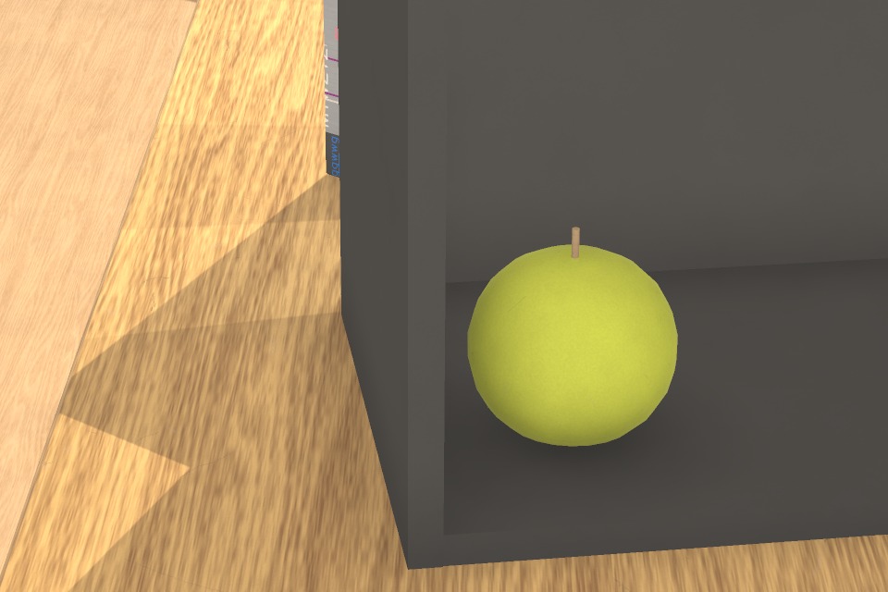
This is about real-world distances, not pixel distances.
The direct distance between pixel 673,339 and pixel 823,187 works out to 17.1 centimeters.
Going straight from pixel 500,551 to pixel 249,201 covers 31.7 centimeters.
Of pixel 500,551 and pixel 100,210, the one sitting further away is pixel 100,210.
